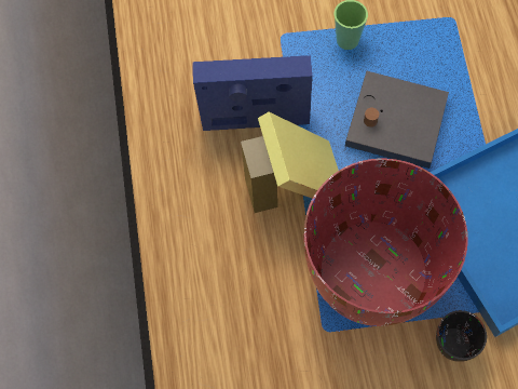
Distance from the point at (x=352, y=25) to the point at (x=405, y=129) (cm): 18.1
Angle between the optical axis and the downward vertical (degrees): 23
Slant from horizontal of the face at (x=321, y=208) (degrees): 85
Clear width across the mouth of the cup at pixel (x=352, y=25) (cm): 4.2
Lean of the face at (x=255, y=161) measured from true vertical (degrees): 90
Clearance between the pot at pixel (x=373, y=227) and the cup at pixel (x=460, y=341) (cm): 2.2
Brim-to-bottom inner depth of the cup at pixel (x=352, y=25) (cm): 6.3
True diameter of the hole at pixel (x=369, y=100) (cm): 1.7
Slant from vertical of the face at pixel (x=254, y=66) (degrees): 90
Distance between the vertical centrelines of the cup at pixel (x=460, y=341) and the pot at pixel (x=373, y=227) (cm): 13.6
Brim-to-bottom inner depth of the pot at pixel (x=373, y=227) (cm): 14.4
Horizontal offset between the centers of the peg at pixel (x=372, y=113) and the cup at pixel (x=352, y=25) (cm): 14.4
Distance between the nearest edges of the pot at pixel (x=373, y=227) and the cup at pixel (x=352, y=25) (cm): 24.1
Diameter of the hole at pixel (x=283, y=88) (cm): 2.0
